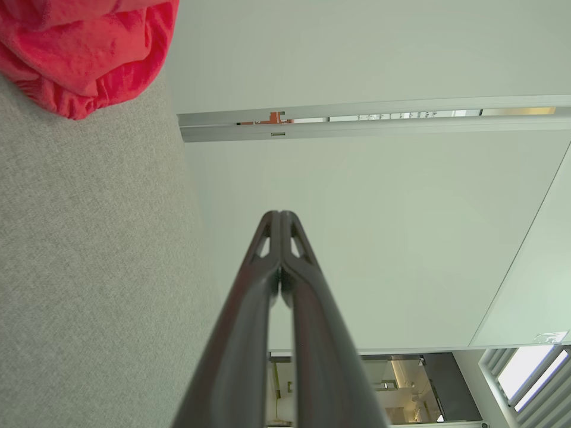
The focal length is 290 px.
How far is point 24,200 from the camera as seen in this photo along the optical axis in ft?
0.478

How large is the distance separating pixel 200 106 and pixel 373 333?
40.65 inches

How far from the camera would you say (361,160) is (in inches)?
29.70

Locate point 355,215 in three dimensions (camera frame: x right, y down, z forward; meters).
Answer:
(0.203, 0.004, 0.849)

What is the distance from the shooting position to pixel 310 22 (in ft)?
1.903

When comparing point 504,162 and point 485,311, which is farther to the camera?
point 485,311

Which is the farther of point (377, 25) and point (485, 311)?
point (485, 311)

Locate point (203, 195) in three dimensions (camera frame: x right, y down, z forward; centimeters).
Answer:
(-23.5, -5.2, 81.6)

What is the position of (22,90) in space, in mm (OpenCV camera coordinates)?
(-139, -65, 137)

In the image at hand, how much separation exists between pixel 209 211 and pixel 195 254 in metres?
0.466

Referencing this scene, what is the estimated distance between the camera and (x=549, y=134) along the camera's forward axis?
2.374ft

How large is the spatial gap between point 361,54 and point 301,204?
1.309 ft

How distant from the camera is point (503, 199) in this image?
826 millimetres

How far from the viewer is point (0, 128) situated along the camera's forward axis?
131 millimetres

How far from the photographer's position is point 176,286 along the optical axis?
335mm

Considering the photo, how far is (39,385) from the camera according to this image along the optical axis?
15.5 cm

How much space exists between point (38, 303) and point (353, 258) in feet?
2.851

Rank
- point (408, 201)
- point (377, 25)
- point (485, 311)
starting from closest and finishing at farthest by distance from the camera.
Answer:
point (377, 25), point (408, 201), point (485, 311)

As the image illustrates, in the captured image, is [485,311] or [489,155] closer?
[489,155]

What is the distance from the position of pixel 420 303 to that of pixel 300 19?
38.68 inches

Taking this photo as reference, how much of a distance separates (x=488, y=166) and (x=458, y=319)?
2.056 feet

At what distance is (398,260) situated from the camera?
3.113 feet

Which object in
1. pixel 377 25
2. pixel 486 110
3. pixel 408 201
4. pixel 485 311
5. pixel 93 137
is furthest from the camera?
pixel 485 311
